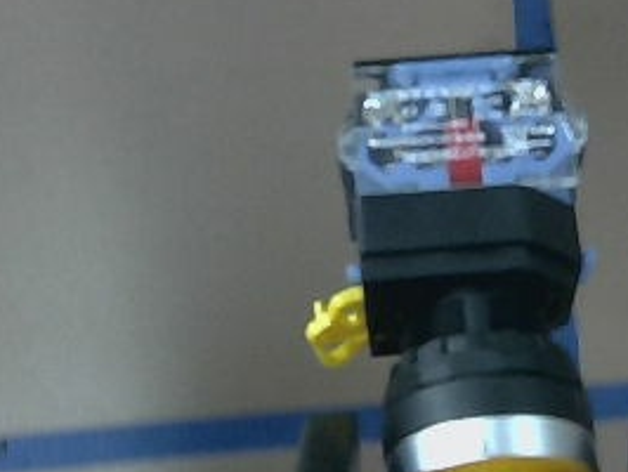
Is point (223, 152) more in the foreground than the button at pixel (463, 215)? no
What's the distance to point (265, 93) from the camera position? Looks like 26.1 cm.
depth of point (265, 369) Around 25.7 cm.
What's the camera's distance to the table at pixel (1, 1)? Depth: 27.1 cm.
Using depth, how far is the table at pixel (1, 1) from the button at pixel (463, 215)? 16.1 cm or so.
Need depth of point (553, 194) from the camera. Somewhere near 15.8 cm.
